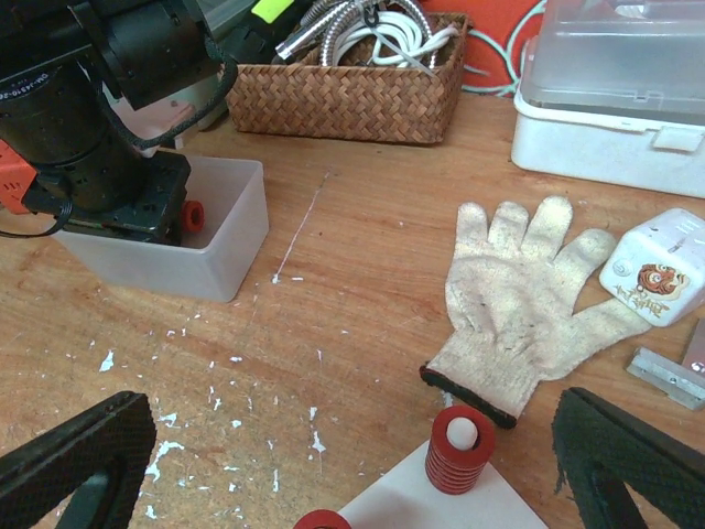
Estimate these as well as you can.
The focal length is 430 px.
The point at (473, 427) is at a depth of 199 millimeters.
Looking through the camera, the point at (587, 409) is about 82 millimeters away.
Depth-wise, of the point at (462, 260) and the point at (296, 128), the nearer is the point at (462, 260).
The point at (679, 112) lies at roughly 344 millimeters from the camera.
The point at (437, 49) sits 445 millimeters from the camera.
In this image, the depth of the point at (300, 103) is roughly 468 millimeters.
The direct distance between the point at (437, 49) and the point at (473, 427) works out to 389 millimeters.
